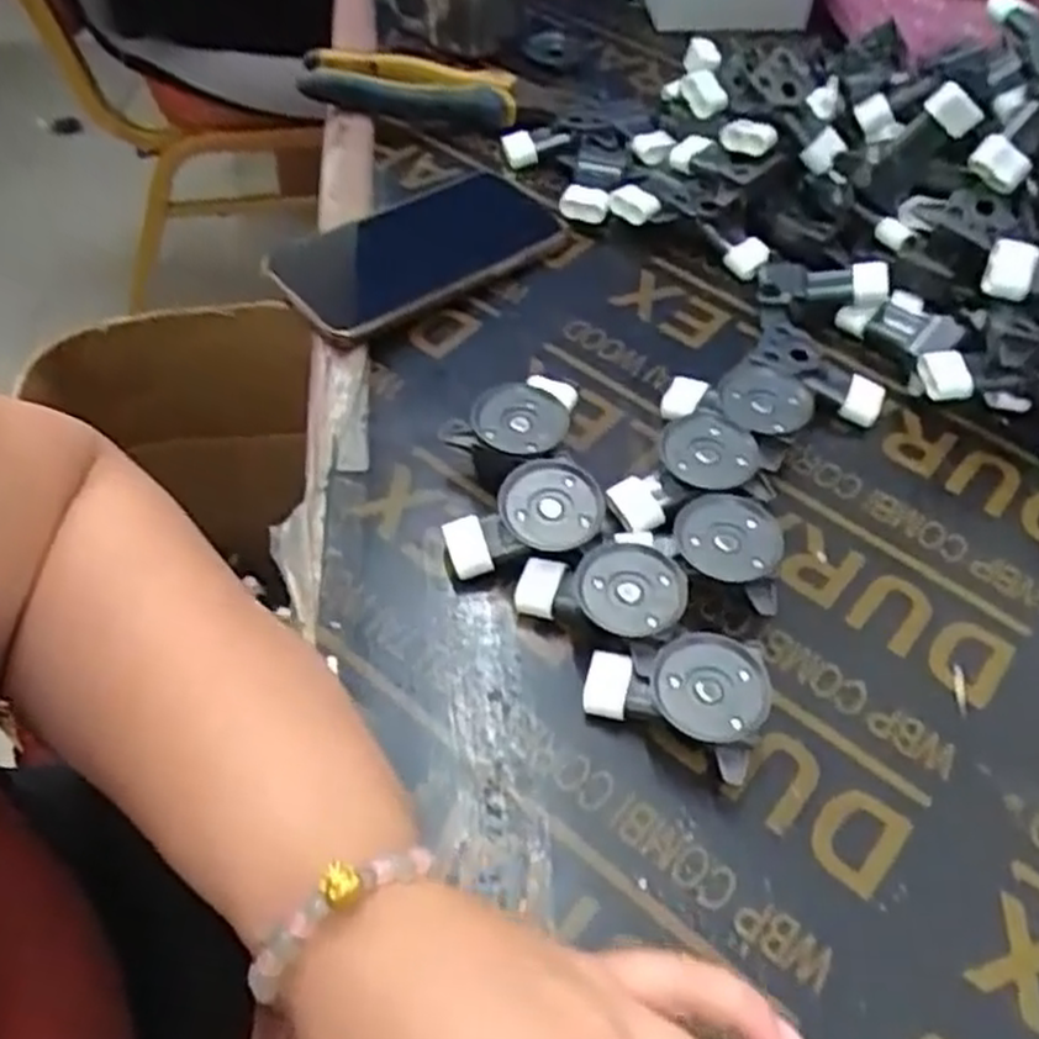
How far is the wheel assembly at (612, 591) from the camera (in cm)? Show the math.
Edges: (524, 566), (687, 604)
Real size ≈ 6.9 cm
Size in the image = √((687 - 524)² + (604 - 566)²) = 167 px
Focal length ≈ 940 px
Distance from the camera = focal length · real size / size in the image = 940 · 6.9 / 167 = 38.8 cm
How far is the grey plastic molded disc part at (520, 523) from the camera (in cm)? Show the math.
Edges: (442, 537), (602, 492)
Real size ≈ 7.0 cm
Size in the image = √((602 - 442)² + (537 - 492)²) = 166 px
Distance from the camera = focal length · real size / size in the image = 940 · 7.0 / 166 = 39.6 cm
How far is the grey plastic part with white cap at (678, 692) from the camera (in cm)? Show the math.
Edges: (593, 652), (758, 735)
Real size ≈ 7.1 cm
Size in the image = √((758 - 593)² + (735 - 652)²) = 185 px
Distance from the camera = focal length · real size / size in the image = 940 · 7.1 / 185 = 36.1 cm
